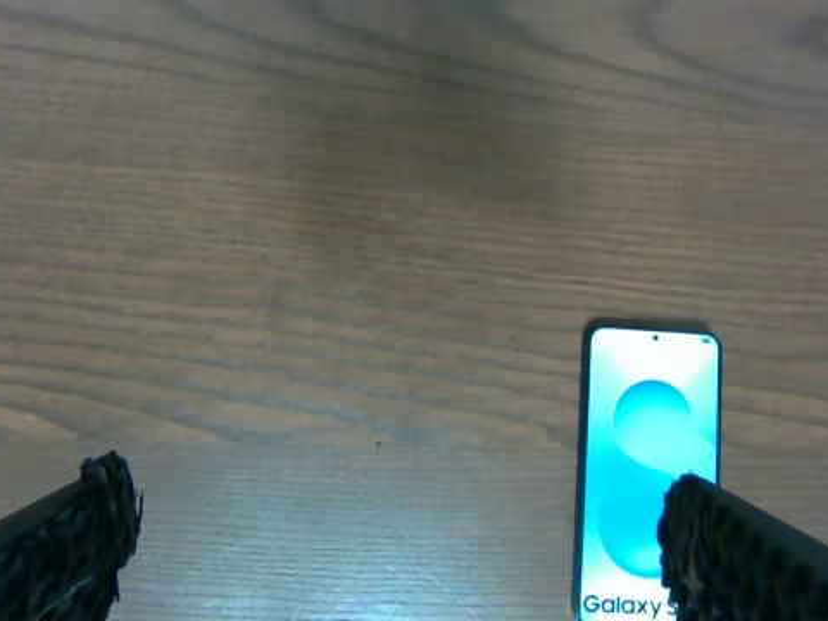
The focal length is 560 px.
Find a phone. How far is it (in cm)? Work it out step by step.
Position in the image: (649, 402)
Endpoints: (579, 469), (718, 474)
Size in the image = sqrt((718 - 579)**2 + (474 - 469)**2) = 139 px
Actual size ~ 7.6 cm
Distance from the camera = focal length * actual size / size in the image = 560 * 7.6 / 139 = 30.6 cm
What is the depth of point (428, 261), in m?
0.30
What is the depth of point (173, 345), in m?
0.29
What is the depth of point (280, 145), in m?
0.30
